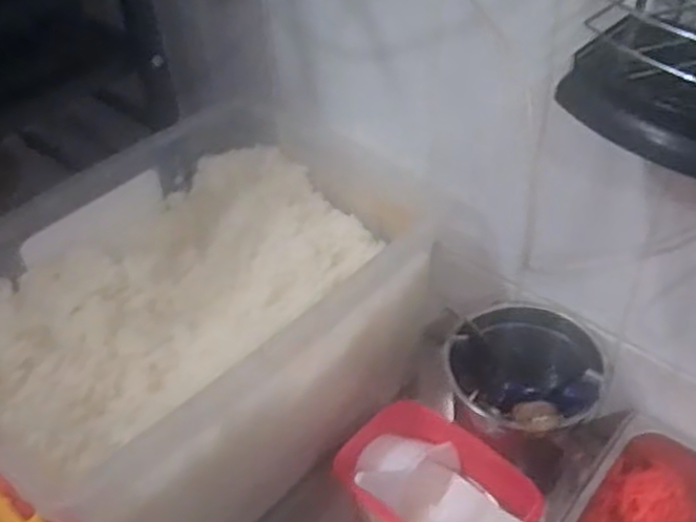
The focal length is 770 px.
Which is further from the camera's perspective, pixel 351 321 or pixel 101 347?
pixel 101 347

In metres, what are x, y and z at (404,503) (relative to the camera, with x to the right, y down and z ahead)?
(0.048, 0.205, 0.638)

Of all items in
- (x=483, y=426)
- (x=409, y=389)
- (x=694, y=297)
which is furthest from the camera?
(x=409, y=389)

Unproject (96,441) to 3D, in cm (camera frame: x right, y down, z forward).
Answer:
(-19.1, 13.8, 58.7)

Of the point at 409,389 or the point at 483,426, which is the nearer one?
the point at 483,426

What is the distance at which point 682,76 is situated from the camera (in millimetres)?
397

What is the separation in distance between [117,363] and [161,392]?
0.150 ft

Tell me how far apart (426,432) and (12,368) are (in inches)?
13.70

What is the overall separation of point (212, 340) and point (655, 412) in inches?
15.93

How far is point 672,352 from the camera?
63.0 centimetres

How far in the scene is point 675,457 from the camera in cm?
67.9

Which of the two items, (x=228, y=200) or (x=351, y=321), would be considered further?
(x=228, y=200)

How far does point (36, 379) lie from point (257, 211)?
0.255 metres

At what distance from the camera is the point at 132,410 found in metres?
0.668

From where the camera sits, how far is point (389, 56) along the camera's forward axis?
0.663 m

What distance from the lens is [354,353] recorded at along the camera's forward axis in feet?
2.123

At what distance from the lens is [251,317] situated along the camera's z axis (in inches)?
28.04

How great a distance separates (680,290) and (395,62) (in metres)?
0.299

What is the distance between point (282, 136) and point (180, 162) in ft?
0.346

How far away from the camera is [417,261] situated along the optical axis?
2.168ft

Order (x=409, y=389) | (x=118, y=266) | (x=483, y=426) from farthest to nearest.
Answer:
1. (x=409, y=389)
2. (x=118, y=266)
3. (x=483, y=426)

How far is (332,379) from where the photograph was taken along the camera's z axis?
0.644 metres

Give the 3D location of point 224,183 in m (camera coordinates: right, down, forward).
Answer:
(-0.123, -0.077, 0.779)
